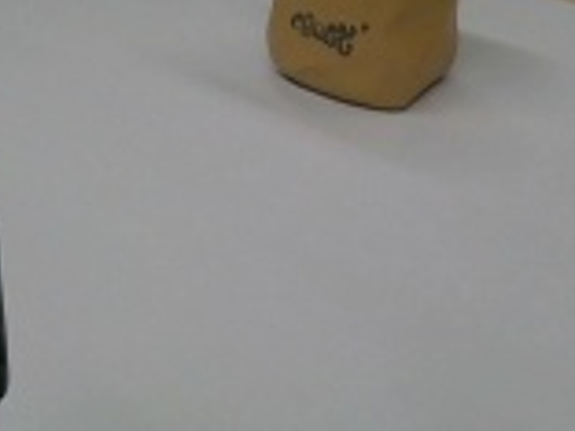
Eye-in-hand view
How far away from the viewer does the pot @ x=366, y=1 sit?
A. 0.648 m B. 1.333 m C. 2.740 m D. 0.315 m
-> D. 0.315 m
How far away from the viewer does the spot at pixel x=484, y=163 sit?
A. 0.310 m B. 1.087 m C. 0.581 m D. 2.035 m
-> A. 0.310 m
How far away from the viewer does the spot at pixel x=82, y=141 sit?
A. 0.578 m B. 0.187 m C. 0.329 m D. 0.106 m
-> C. 0.329 m
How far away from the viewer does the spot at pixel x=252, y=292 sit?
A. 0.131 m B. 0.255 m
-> B. 0.255 m
